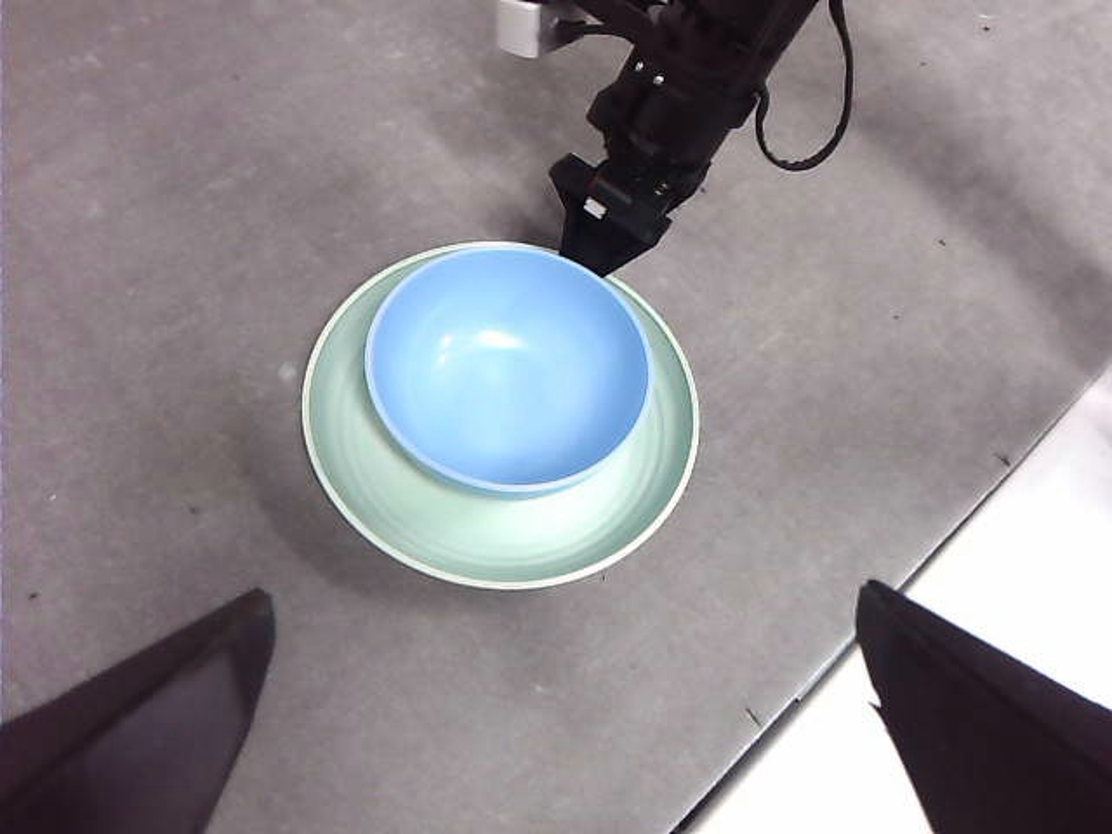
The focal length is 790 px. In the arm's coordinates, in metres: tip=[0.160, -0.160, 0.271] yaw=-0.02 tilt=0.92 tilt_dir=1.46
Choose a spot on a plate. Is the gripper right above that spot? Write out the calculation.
Plate: at (523, 541)
Where the gripper would land: (505, 800)
Error right in the picture: about 0.003 m
Error up in the picture: about 0.108 m
Picture right, in the arm's axes = (cos(yaw), sin(yaw)) = (cos(-0.02), sin(-0.02)) = (1.000, -0.020)
Picture up, in the arm's axes = (-sin(yaw), cos(yaw)) = (0.020, 1.000)
Move = error right * picture right + error up * picture up = 0.003 * (1.000, -0.020) + 0.108 * (0.020, 1.000) = (0.005, 0.108) m
Target = tip + move = (0.160, -0.160) + (0.005, 0.108) = (0.165, -0.052) m
Length of the move = sqrt(0.005^2 + 0.108^2) = 0.108 m
Lined up (within 0.02 m)? 0.108 >= 0.02, so no
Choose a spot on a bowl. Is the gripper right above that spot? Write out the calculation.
Bowl: at (506, 365)
Where the gripper would land: (505, 800)
Error right in the picture: about -0.009 m
Error up in the picture: about 0.211 m
Picture right, in the arm's axes = (cos(yaw), sin(yaw)) = (cos(-0.02), sin(-0.02)) = (1.000, -0.020)
Picture up, in the arm's axes = (-sin(yaw), cos(yaw)) = (0.020, 1.000)
Move = error right * picture right + error up * picture up = -0.009 * (1.000, -0.020) + 0.211 * (0.020, 1.000) = (-0.005, 0.211) m
Target = tip + move = (0.160, -0.160) + (-0.005, 0.211) = (0.155, 0.051) m
Length of the move = sqrt((-0.005)^2 + 0.211^2) = 0.211 m
Lined up (within 0.02 m)? 0.211 >= 0.02, so no
